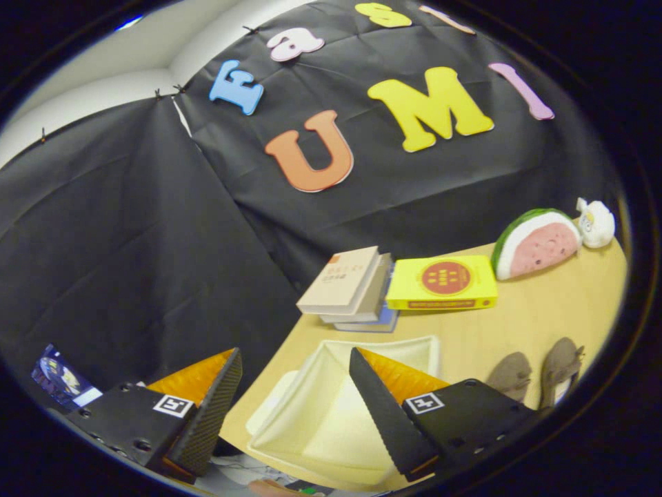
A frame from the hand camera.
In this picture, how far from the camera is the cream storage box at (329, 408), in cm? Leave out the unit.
30.8
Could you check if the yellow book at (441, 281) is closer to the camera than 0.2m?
No.
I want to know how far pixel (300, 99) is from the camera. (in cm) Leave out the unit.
68.1
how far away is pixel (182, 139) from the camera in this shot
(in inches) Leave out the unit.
32.3
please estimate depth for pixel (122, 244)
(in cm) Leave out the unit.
56.6
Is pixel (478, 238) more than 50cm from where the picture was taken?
Yes.
